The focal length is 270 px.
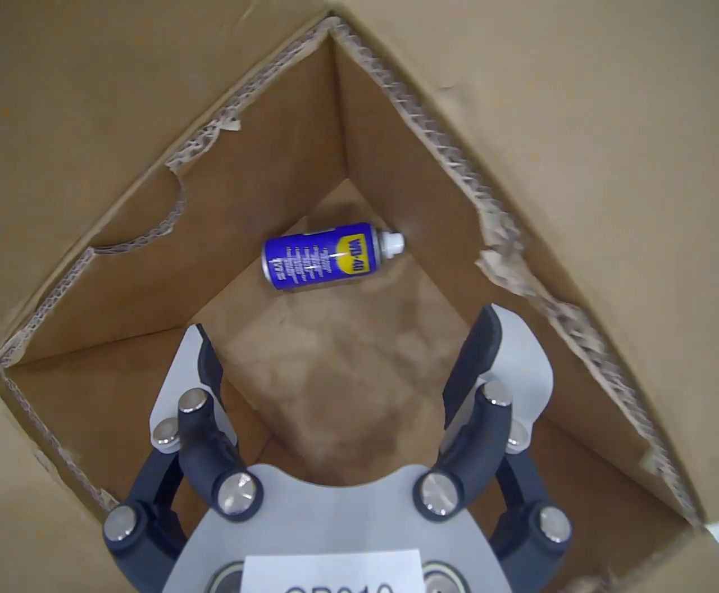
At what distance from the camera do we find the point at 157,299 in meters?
0.198

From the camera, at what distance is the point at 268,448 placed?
0.252 meters

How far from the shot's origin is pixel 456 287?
0.210m

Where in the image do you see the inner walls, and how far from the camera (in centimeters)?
(268, 167), 16.0 centimeters

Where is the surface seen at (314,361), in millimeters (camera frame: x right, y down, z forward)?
(-37, 65, 269)

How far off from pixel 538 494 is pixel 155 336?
0.918ft

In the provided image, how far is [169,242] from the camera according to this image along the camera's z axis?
0.157 m

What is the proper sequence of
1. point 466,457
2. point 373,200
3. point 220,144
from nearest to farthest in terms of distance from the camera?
1. point 466,457
2. point 220,144
3. point 373,200

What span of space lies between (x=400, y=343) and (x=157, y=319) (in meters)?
0.212

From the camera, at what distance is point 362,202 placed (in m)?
0.255

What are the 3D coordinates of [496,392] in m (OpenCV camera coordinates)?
(0.040, 0.027, 0.075)

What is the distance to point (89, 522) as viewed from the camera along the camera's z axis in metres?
0.118

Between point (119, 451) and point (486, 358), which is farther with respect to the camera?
point (119, 451)

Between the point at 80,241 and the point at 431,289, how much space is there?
0.242 meters

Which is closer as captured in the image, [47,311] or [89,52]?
[89,52]

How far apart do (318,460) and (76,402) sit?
205mm

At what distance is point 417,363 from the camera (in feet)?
0.858

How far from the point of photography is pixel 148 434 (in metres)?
0.168
